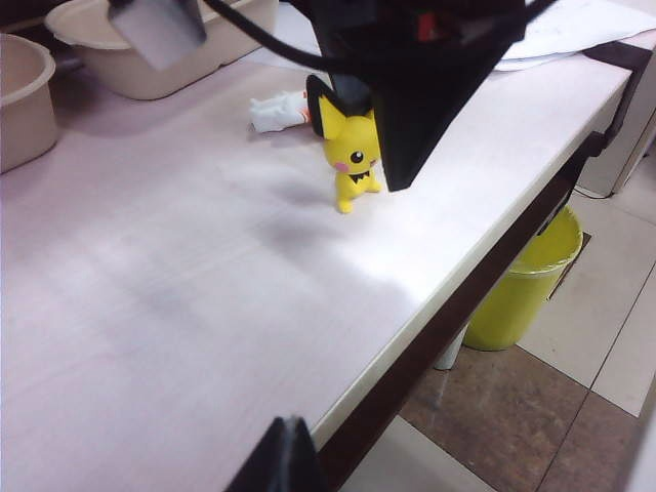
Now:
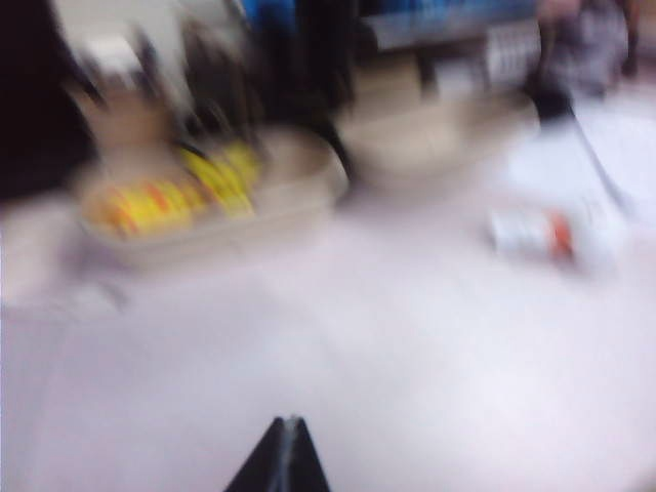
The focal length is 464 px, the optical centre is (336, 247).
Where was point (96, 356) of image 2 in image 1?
out of view
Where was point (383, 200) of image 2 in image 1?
[130, 102]
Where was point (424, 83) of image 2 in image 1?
out of view
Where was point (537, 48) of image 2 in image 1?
out of view
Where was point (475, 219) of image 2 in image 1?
[235, 105]
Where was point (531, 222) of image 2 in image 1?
[284, 96]
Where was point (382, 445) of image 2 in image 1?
[116, 373]
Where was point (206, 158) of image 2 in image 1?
out of view
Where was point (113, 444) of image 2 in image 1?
out of view
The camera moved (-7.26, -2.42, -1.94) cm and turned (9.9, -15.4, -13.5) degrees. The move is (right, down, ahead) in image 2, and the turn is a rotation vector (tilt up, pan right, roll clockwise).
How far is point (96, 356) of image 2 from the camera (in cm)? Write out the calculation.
Same point in image 1: out of view, so can't triangulate
Depth: about 26.7 cm
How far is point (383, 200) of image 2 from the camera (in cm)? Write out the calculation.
Same point in image 1: (130, 102)
Lens distortion: small
Corrected for the turn = (130, 102) rotated by (-9.9, 15.4, 13.5) degrees = (296, 167)
Disparity in x = 296 - 383 = -87 px
Pixels from centre = 296 - 336 = -40 px
Depth = (focal length * move right - pixels from centre * move ahead) / disparity = (464 * (-7.26) - (-40) * (-1.94)) / (-87) = (-3368.64 - 77.6) / (-87) = -3446.24 / (-87) = 39.6 cm
